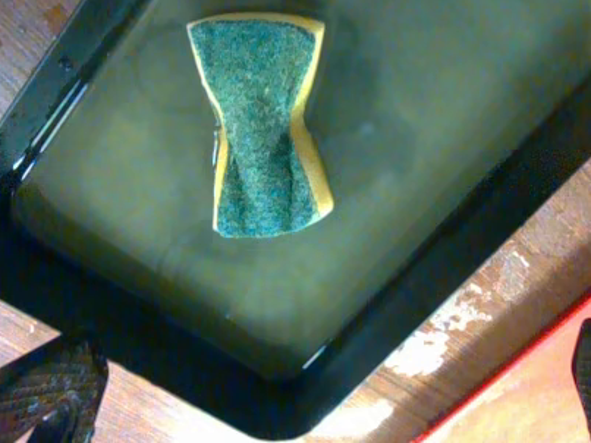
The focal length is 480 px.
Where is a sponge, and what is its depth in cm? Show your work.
Pixel: (255, 49)
Opposite edges: (255, 13), (267, 236)
Apparent size = sqrt((267 - 255)^2 + (236 - 13)^2) = 223 px
Physical size ≈ 9.0 cm
Depth = focal length * physical size / apparent size = 480 * 9.0 / 223 = 19.4 cm
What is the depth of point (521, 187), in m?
0.22
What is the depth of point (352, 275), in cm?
24.9
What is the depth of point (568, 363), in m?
0.28
